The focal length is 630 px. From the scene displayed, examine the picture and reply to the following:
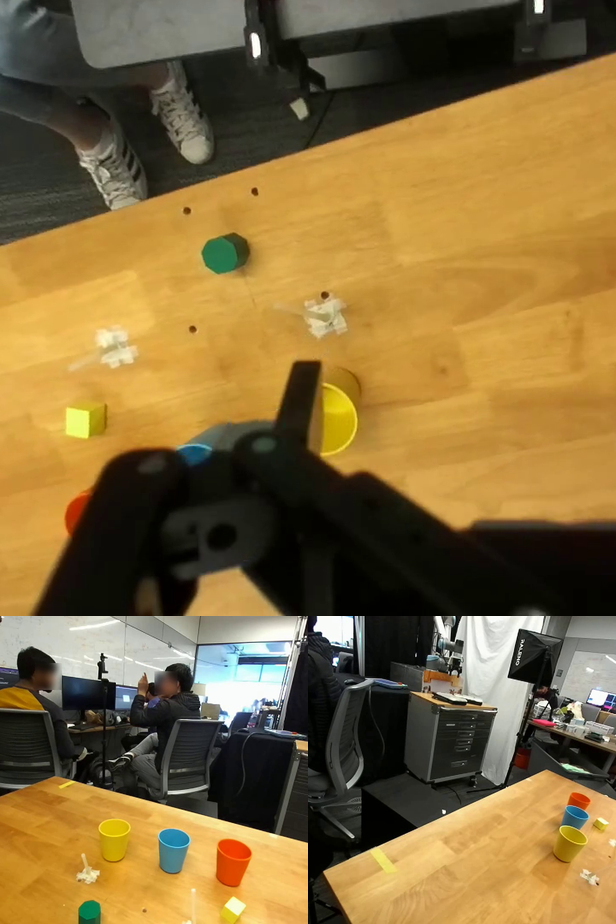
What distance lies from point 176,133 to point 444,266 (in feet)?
2.998

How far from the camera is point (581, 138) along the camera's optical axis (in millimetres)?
578

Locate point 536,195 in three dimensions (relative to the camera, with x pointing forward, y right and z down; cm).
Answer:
(60.0, 22.5, -11.1)

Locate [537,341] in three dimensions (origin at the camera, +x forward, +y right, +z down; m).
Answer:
(0.631, 0.238, 0.034)

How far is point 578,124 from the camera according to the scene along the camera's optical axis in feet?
1.891

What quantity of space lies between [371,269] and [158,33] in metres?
0.298

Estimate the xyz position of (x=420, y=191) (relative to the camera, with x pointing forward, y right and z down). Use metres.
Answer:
(0.628, 0.114, -0.118)

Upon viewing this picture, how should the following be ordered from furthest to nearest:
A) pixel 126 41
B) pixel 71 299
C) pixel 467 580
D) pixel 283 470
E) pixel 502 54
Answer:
pixel 502 54, pixel 71 299, pixel 126 41, pixel 283 470, pixel 467 580

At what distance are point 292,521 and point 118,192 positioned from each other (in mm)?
1364

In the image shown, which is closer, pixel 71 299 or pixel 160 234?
pixel 160 234

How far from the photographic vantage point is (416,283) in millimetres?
650

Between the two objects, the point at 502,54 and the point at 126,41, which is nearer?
the point at 126,41

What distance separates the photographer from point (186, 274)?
2.335 feet

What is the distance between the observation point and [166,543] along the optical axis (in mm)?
102

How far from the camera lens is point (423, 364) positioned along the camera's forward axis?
66.8 centimetres

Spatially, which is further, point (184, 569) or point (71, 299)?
point (71, 299)

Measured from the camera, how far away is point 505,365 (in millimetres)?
645

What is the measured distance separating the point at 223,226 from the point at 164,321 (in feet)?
0.436

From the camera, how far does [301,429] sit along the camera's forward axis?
0.126 metres

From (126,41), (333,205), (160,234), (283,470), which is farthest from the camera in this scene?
(160,234)

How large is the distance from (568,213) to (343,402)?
29.8 centimetres

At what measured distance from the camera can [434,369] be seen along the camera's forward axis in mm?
666

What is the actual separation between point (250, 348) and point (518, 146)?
14.02 inches
